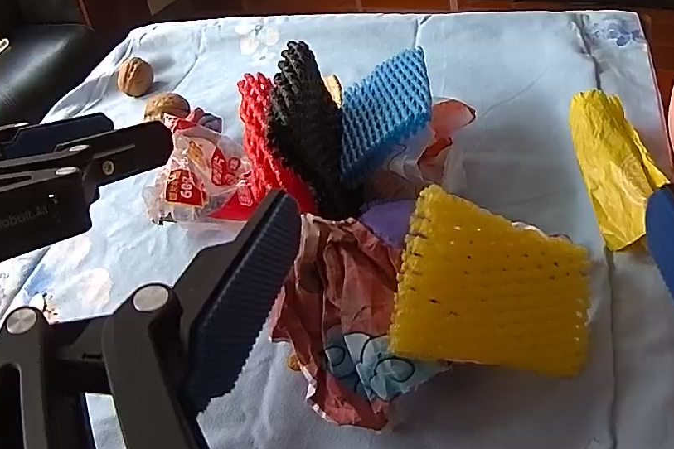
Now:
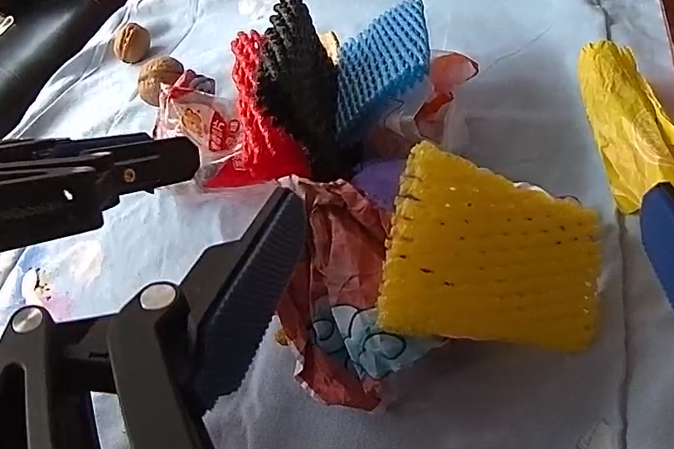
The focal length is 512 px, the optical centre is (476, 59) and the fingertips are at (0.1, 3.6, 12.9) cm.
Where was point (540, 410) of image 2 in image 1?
[535, 430]
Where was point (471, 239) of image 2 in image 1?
[474, 273]
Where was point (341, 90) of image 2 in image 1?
[346, 133]
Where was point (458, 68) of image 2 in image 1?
[456, 114]
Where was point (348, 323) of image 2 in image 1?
[360, 349]
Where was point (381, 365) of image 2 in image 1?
[391, 388]
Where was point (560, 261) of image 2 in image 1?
[553, 294]
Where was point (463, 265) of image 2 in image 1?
[467, 297]
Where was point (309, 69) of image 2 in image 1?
[316, 113]
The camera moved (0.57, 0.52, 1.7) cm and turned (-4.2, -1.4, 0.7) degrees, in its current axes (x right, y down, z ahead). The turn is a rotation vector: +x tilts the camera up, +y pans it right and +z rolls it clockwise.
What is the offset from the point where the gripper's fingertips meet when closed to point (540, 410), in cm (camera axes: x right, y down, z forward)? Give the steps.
Match in image 1: (535, 430)
Lens distortion: too large to triangulate
Depth by eye ≈ 14.3 cm
Right of the camera ≈ 2.2 cm
Down from the camera ≈ 11.9 cm
Offset = (right, down, depth) - fingertips = (2.2, 11.9, 14.3) - (0.1, 3.6, 12.9) = (2.1, 8.3, 1.4) cm
Between the fingers? no
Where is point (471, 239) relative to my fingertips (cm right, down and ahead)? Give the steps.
Match in image 1: (474, 273)
Lens distortion: small
With the camera's turn undone = (474, 273) rotated by (4.2, 1.4, -0.7) degrees = (489, 230)
Parallax in x = 489 - 471 = 18 px
Pixels from centre = 489 - 476 = 13 px
Depth = (focal length · move right - pixels from centre · move ahead) / parallax = (512 · 0.57 - 13 · 1.7) / 18 = (291.84 - 22.1) / 18 = 269.74 / 18 = 15.0 cm
Right of the camera ≈ -0.1 cm
Down from the camera ≈ 5.5 cm
Offset = (right, down, depth) - fingertips = (-0.1, 5.5, 15.0) - (0.1, 3.6, 12.9) = (-0.2, 1.9, 2.1) cm
Between the fingers? no
